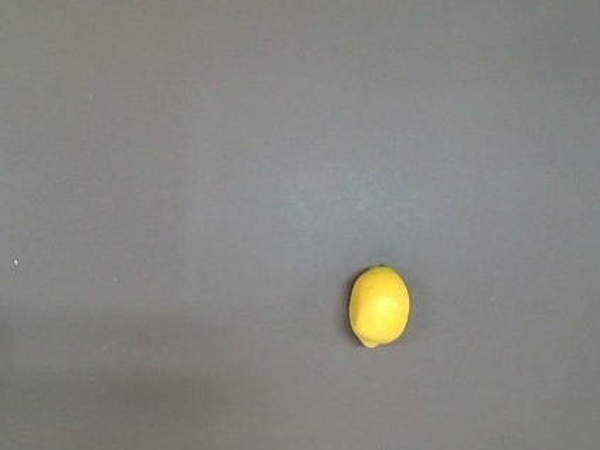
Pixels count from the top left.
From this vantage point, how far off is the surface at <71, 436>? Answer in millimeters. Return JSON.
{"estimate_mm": 615}
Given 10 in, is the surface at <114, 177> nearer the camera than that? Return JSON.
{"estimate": false}
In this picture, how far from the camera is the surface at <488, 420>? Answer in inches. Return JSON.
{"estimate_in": 25.8}
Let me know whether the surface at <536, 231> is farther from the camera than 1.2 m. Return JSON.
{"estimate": false}
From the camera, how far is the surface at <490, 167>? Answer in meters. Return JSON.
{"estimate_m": 0.668}
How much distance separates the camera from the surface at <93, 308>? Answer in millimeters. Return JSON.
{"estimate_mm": 623}
